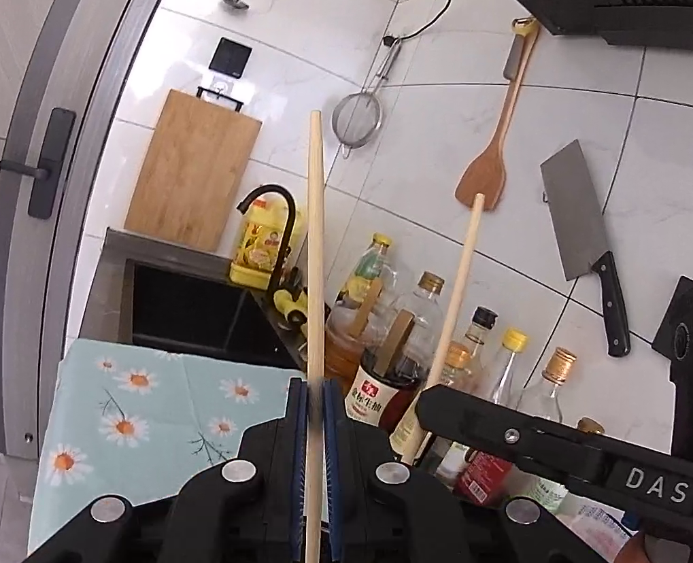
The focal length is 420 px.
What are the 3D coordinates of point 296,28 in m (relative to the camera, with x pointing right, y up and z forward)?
(-0.123, 0.670, 0.961)

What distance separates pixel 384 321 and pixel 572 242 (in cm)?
30.9

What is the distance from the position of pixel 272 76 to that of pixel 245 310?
0.615m

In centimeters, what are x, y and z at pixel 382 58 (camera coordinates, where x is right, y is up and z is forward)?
(10.7, 61.2, 104.2)

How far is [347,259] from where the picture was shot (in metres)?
0.982

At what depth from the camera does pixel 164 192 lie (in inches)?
37.81

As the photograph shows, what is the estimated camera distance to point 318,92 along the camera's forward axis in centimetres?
105.7

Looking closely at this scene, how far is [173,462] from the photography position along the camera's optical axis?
0.400 m

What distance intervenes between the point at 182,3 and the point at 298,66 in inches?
13.90

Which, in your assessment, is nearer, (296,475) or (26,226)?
(296,475)

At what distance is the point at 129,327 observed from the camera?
25.04 inches

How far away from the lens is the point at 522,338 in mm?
492

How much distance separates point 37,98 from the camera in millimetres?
755

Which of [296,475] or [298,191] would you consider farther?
[298,191]

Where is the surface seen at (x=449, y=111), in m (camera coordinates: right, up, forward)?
(0.210, 0.340, 0.777)

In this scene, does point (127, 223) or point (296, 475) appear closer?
point (296, 475)

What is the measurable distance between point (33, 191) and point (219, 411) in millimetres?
788

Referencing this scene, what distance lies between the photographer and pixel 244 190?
107.4 centimetres

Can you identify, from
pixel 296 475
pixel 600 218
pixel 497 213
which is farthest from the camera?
pixel 497 213

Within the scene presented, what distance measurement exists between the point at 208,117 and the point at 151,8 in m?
0.334

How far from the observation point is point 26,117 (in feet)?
2.485

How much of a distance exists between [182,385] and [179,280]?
494 millimetres

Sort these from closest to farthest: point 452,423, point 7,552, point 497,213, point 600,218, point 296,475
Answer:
point 296,475
point 452,423
point 600,218
point 497,213
point 7,552
